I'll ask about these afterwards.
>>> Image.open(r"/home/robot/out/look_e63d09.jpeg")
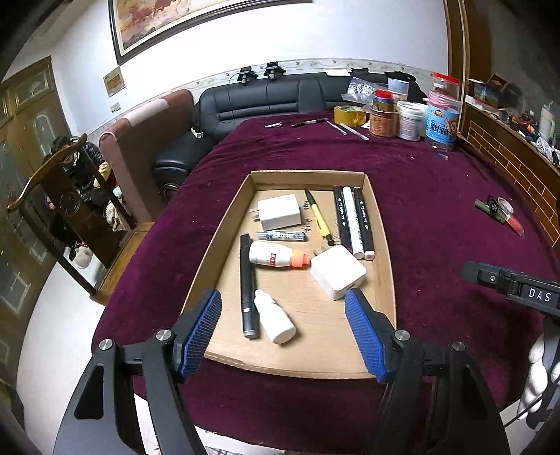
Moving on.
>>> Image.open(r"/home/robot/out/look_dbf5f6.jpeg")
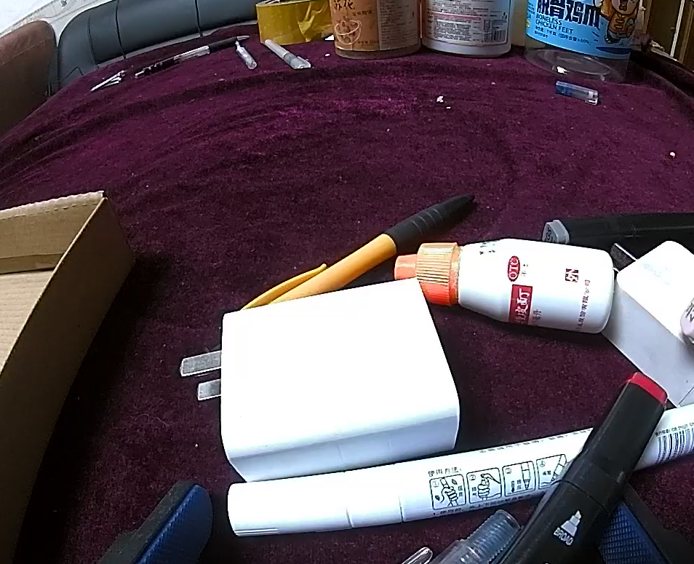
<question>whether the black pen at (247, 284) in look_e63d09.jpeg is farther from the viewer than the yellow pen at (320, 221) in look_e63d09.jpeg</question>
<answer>No</answer>
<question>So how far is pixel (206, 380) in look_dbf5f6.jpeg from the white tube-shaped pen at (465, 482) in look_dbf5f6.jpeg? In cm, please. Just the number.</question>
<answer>8.7</answer>
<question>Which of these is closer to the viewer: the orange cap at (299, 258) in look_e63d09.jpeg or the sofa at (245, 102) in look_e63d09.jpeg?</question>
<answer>orange cap</answer>
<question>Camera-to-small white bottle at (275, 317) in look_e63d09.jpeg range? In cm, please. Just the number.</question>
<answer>19.6</answer>
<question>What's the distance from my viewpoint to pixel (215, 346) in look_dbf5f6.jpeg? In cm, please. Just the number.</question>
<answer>14.7</answer>
